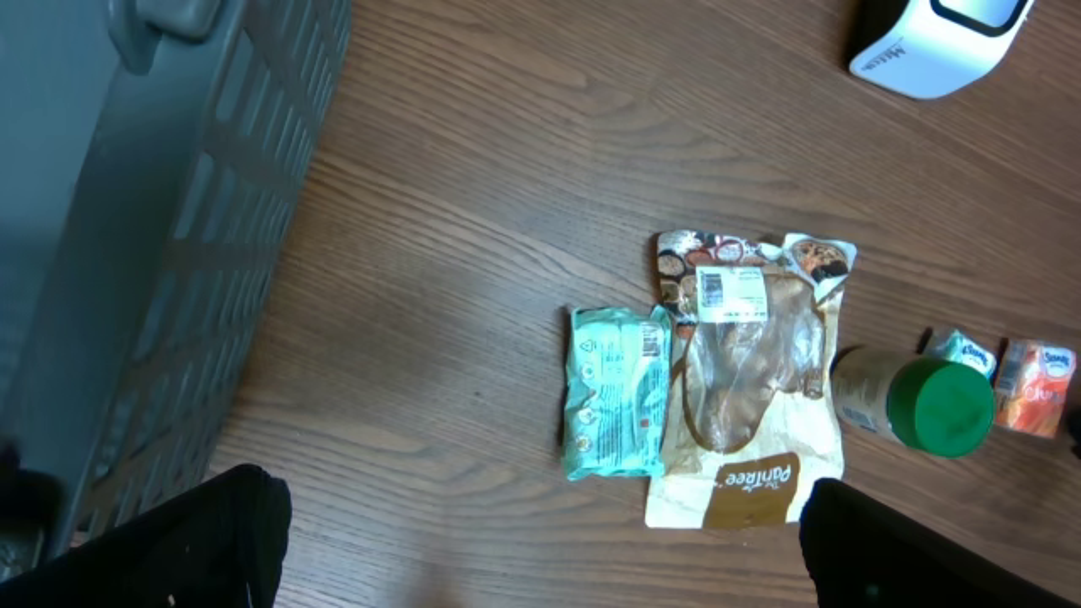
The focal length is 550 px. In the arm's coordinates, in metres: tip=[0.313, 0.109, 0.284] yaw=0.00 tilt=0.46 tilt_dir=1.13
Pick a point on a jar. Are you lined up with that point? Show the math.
Jar: pixel (914, 397)
Spot straight below the gripper: (451, 336)
Offset right in the image ≈ 0.302 m
Offset up in the image ≈ -0.035 m
Image right, in the arm's axes = (cos(yaw), sin(yaw)) = (cos(0.00), sin(0.00)) = (1.000, 0.000)
Image up, in the arm's axes = (-sin(yaw), cos(yaw)) = (0.000, 1.000)
Move = offset right × image right + offset up × image up = 0.302 × (1.000, 0.000) + (-0.035) × (0.000, 1.000) = (0.302, -0.035) m
Goal = tip + move = (0.313, 0.109) + (0.302, -0.035) = (0.615, 0.074) m
Distance to move = √(0.302² + (-0.035)²) = 0.304 m
Lined up (within 0.02 m)? 0.304 ≥ 0.02, so no
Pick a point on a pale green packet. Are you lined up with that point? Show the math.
Pale green packet: pixel (620, 338)
Spot straight below the gripper: (451, 336)
Offset right in the image ≈ 0.115 m
Offset up in the image ≈ 0.001 m
Image right, in the arm's axes = (cos(yaw), sin(yaw)) = (cos(0.00), sin(0.00)) = (1.000, 0.000)
Image up, in the arm's axes = (-sin(yaw), cos(yaw)) = (0.000, 1.000)
Move = offset right × image right + offset up × image up = 0.115 × (1.000, 0.000) + 0.001 × (0.000, 1.000) = (0.115, 0.001) m
Goal = tip + move = (0.313, 0.109) + (0.115, 0.001) = (0.428, 0.110) m
Distance to move = √(0.115² + 0.001²) = 0.115 m
Lined up (within 0.02 m)? 0.115 ≥ 0.02, so no
